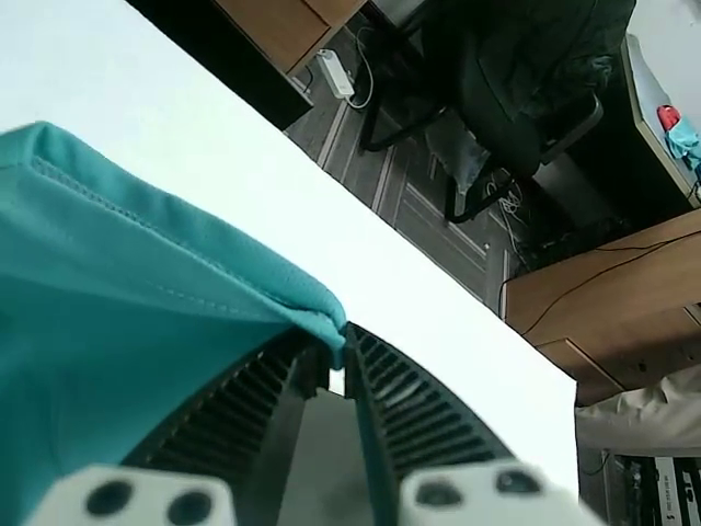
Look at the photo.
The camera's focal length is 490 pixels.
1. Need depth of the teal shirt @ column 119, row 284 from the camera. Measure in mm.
139mm
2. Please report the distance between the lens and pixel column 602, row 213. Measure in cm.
233.4cm
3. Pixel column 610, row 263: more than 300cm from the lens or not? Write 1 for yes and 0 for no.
0
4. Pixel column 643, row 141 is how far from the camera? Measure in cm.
175.1cm
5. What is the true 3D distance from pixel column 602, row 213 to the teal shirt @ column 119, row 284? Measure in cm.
251.5cm
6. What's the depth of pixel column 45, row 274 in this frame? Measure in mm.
138mm
